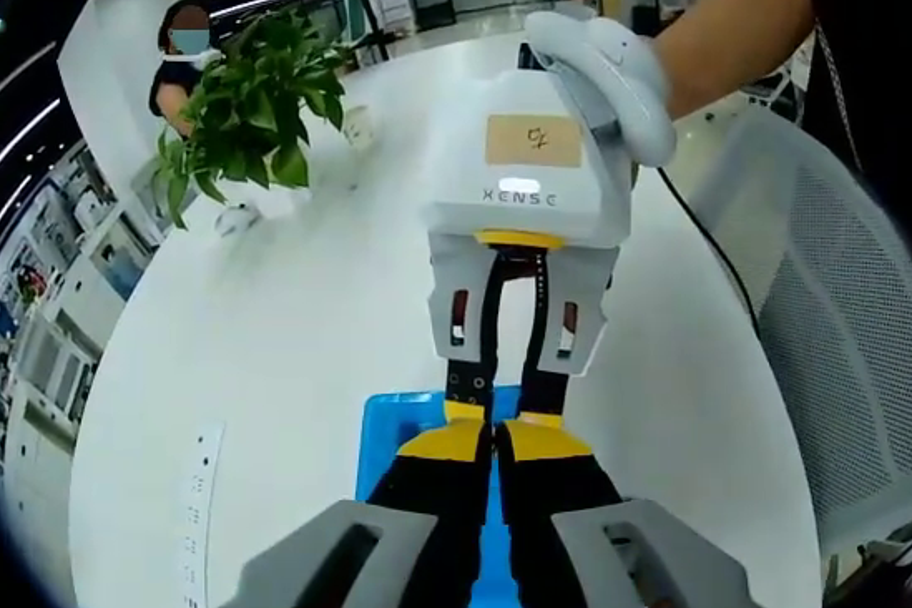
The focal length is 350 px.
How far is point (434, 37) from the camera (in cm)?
434.4
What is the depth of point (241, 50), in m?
0.38
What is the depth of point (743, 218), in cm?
32.9
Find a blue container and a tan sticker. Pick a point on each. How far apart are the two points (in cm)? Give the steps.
Blue container: pixel (394, 417), depth ≈ 25.0 cm
Tan sticker: pixel (535, 140), depth ≈ 9.2 cm
Offset in the image plane ≈ 18.0 cm
Depth offset = 25.0 - 9.2 = 15.8 cm
Distance = √(offset in the image plane² + depth offset²) = √(18.0² + 15.8²) = 24.0 cm
